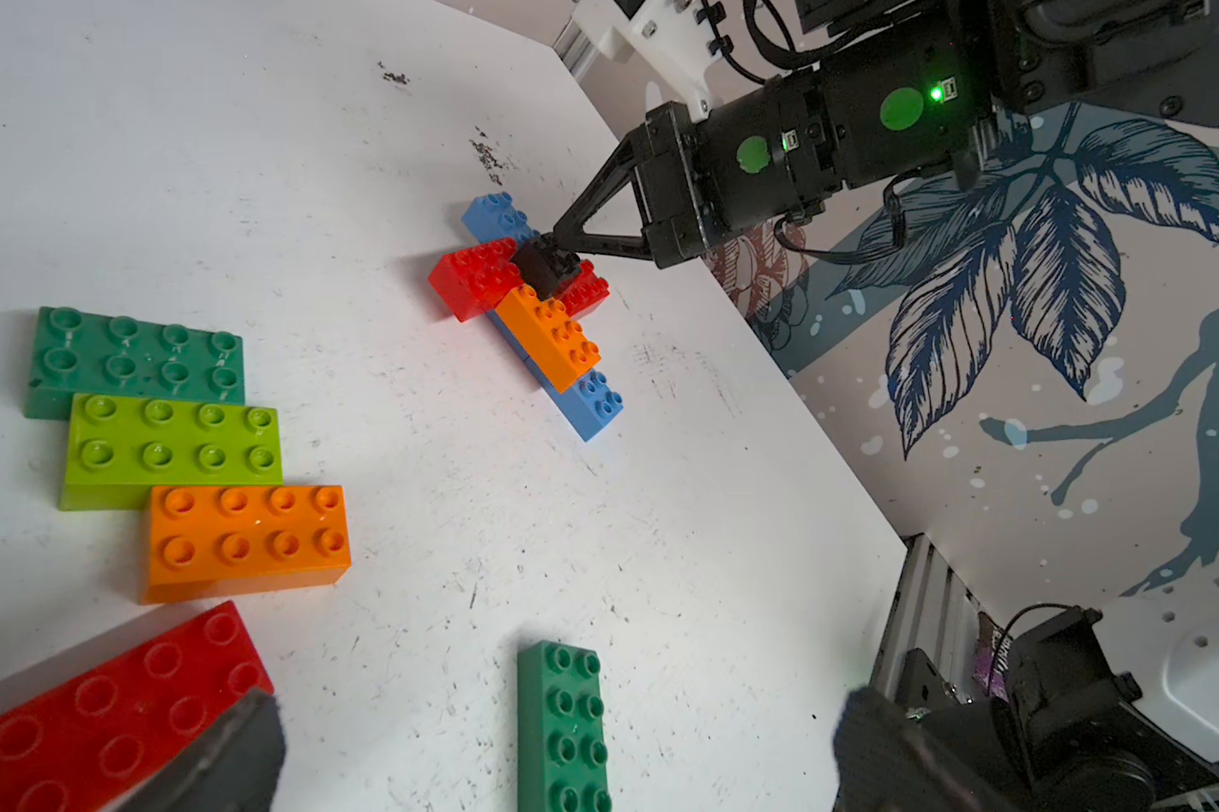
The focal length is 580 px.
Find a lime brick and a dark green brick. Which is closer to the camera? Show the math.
Lime brick: pixel (141, 443), depth ≈ 19.6 cm
Dark green brick: pixel (564, 803), depth ≈ 22.3 cm
Depths: 19.6 < 22.3
Closer to the camera: lime brick
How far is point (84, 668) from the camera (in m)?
0.17
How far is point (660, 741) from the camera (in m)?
0.29
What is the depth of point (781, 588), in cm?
42.7
